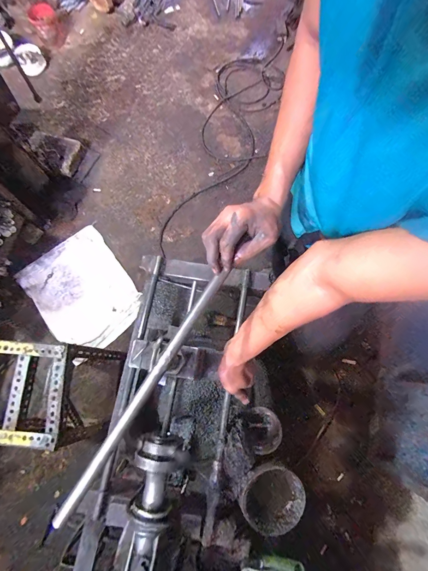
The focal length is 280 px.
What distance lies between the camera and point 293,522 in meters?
0.540

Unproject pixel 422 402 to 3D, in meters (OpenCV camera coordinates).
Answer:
(0.712, 0.400, 0.955)

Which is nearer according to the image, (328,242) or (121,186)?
(328,242)

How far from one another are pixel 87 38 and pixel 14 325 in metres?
1.910

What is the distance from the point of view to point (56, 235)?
4.630 feet

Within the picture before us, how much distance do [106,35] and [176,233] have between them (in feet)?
5.164

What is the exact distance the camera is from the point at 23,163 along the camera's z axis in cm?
127.7

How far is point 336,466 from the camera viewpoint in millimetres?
1180

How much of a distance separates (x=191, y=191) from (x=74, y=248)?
0.683 m

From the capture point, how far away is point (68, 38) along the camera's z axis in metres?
1.810

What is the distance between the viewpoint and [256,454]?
22.28 inches

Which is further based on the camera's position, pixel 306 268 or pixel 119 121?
pixel 119 121

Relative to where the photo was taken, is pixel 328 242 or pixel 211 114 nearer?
pixel 328 242

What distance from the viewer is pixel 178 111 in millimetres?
1694

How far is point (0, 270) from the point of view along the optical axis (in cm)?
113.4

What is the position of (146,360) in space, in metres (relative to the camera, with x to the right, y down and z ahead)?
(-0.137, 0.153, 0.565)

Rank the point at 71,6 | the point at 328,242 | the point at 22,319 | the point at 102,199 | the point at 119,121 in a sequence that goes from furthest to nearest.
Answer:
the point at 71,6, the point at 119,121, the point at 102,199, the point at 22,319, the point at 328,242

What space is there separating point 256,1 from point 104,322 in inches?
93.04

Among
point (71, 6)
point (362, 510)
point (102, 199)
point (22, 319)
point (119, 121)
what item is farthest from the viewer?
point (71, 6)

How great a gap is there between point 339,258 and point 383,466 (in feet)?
3.910

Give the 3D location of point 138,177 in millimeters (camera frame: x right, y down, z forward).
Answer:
(-415, -595, 1536)

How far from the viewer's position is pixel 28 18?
172.5cm

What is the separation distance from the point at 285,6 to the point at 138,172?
1.561m
